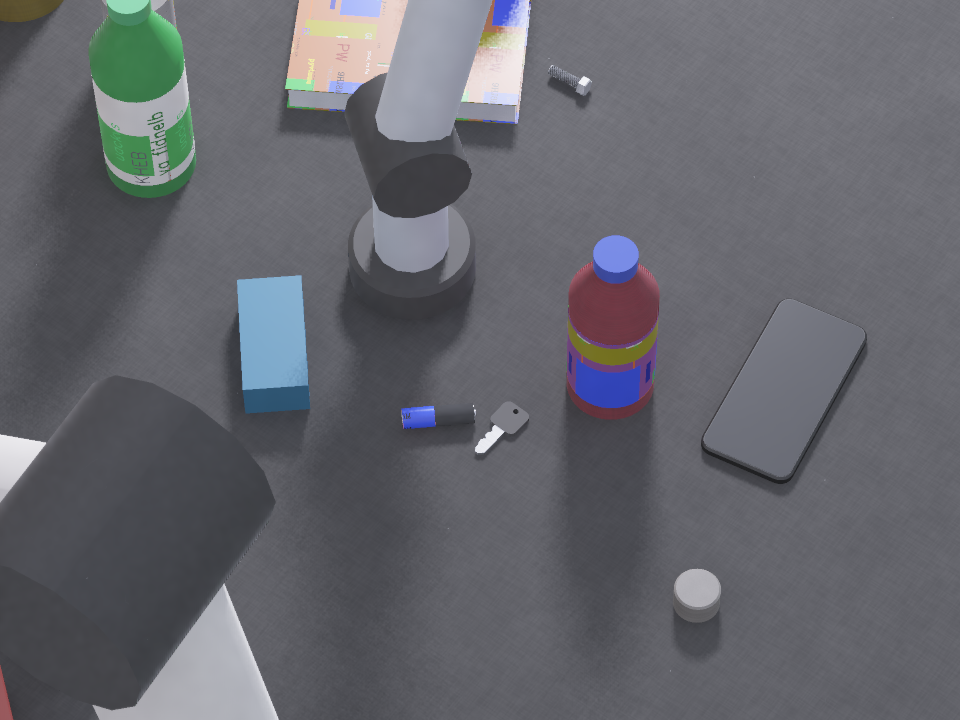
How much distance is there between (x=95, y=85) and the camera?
247.9 cm

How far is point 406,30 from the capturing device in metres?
2.294

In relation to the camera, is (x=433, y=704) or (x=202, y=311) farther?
(x=202, y=311)

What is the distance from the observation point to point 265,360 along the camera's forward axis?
8.026 ft

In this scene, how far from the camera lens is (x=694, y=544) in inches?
94.41

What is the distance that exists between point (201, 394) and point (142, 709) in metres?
0.885

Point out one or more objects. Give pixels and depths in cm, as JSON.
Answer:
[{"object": "battery", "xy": [438, 415], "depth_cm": 244.1}, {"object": "bottle", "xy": [612, 332], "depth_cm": 236.3}]

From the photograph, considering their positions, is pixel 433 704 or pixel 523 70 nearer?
pixel 433 704

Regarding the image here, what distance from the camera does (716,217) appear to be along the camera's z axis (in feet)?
8.360

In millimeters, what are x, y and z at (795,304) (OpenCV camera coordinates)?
(222, -39, 2496)

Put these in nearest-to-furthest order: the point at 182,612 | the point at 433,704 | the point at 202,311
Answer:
the point at 182,612, the point at 433,704, the point at 202,311

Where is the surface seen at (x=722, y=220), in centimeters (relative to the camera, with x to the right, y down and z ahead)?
(17.4, -10.0, 254.7)

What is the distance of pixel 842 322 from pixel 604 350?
20.1 centimetres

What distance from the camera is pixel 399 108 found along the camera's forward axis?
2339mm

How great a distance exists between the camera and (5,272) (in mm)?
2526

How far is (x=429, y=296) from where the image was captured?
2475mm

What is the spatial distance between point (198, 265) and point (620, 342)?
338 millimetres

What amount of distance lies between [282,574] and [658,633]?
10.09 inches
